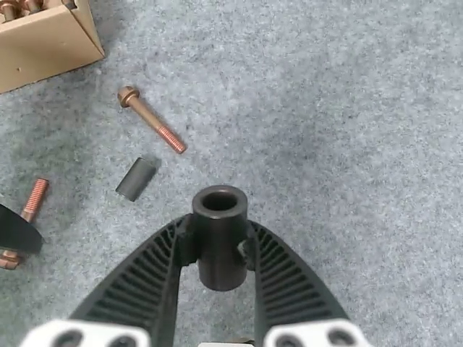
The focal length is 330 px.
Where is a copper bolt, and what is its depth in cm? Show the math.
Pixel: (127, 95)
Edge pixels: (119, 89), (181, 141)
Apparent size = sqrt((181 - 119)^2 + (141 - 89)^2) = 81 px
Actual size: about 6.8 cm
Distance from the camera = focal length * actual size / apparent size = 330 * 6.8 / 81 = 27.7 cm
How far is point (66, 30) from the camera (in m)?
0.254
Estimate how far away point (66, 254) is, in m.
0.268
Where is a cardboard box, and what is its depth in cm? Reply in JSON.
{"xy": [53, 41], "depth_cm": 26.1}
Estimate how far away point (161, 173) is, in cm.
28.3
